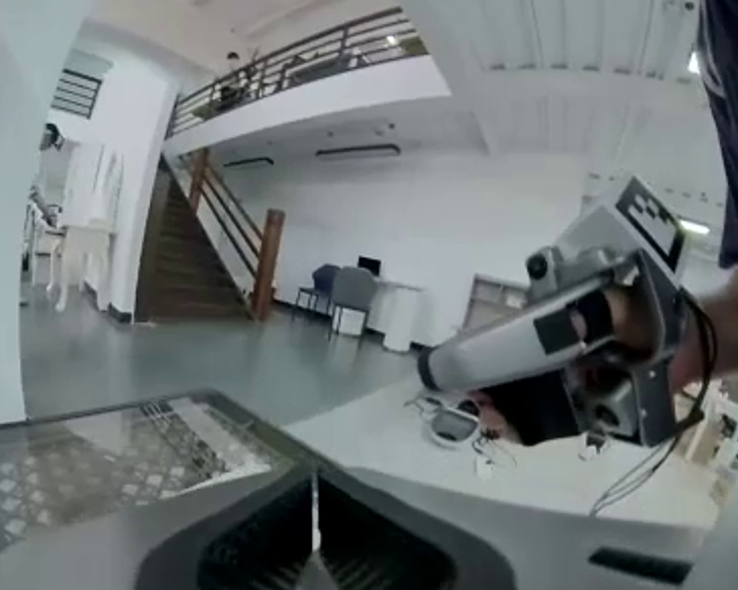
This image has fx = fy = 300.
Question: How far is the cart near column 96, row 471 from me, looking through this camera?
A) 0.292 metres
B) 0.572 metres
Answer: A

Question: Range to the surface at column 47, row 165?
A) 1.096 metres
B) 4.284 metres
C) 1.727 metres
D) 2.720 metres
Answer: D

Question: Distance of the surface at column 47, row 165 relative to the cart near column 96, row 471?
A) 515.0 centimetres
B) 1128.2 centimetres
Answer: A

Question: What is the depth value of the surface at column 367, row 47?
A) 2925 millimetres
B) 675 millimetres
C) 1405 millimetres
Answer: A

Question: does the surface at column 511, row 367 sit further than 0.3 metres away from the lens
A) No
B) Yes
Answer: A

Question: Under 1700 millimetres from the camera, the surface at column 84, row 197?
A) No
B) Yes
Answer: A

